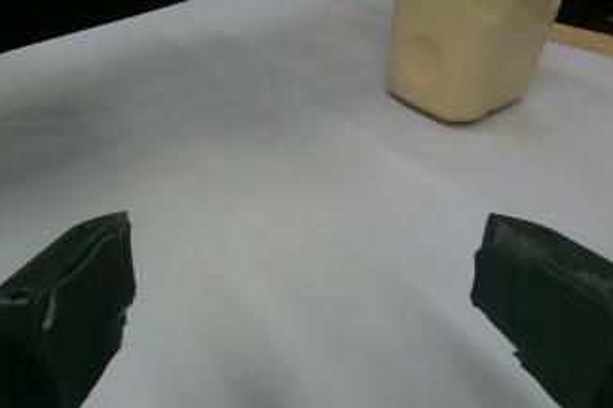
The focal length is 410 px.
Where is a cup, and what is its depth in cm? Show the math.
Location: (465, 50)
Opposite edges: (390, 54), (539, 54)
Size in pixels = 539 - 390 = 149 px
True size ≈ 9.6 cm
Distance from the camera = focal length × true size / size in pixels = 410 × 9.6 / 149 = 26.4 cm
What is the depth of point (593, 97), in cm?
29.8
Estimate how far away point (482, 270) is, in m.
0.090
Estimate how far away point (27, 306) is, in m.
0.062
